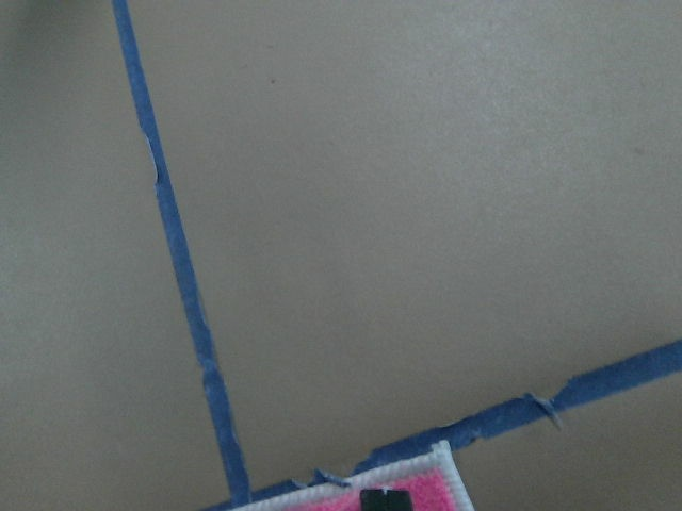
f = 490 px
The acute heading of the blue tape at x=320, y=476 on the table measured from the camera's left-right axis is 0 degrees.
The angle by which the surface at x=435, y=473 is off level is 4 degrees.
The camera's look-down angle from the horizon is 68 degrees.
